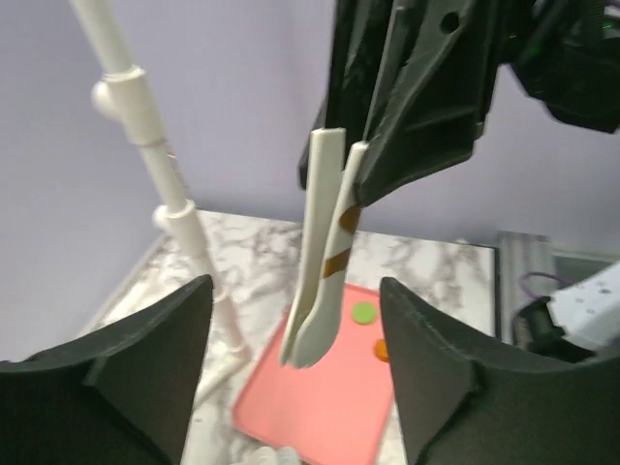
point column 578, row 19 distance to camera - 217 millimetres
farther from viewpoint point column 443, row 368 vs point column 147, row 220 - point column 147, row 220
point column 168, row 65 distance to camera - 744 millimetres
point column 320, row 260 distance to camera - 178 millimetres
